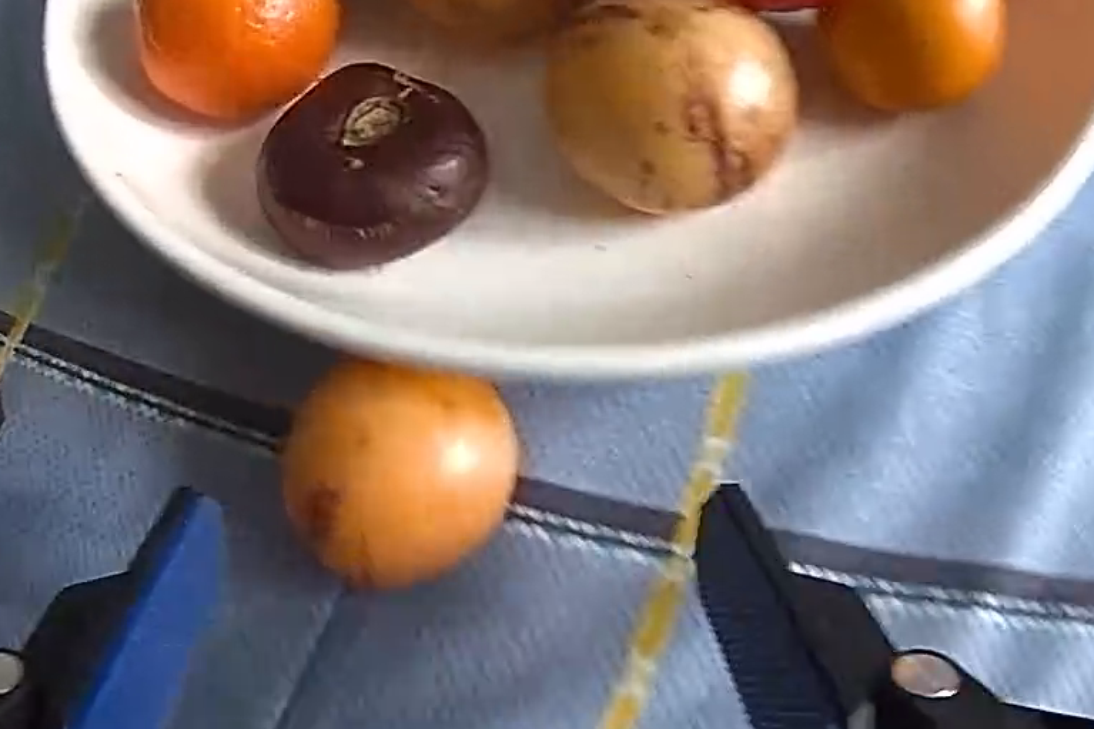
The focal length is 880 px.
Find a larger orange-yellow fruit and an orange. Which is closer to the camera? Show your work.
Larger orange-yellow fruit: pixel (398, 460), depth ≈ 13.4 cm
Orange: pixel (240, 2), depth ≈ 16.4 cm
Depths: 13.4 < 16.4
Answer: larger orange-yellow fruit
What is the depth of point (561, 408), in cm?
15.8
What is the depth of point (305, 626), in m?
0.147
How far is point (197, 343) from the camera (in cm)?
18.0
